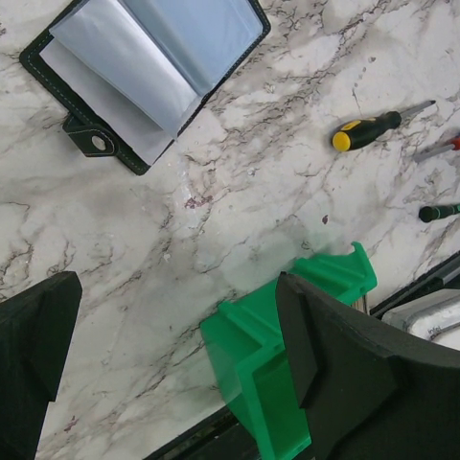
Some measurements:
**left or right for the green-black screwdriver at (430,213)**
Right

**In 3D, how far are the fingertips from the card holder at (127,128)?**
Approx. 137 millimeters

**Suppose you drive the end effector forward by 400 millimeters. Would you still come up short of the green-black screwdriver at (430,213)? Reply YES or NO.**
NO

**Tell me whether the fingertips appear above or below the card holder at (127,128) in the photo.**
Below

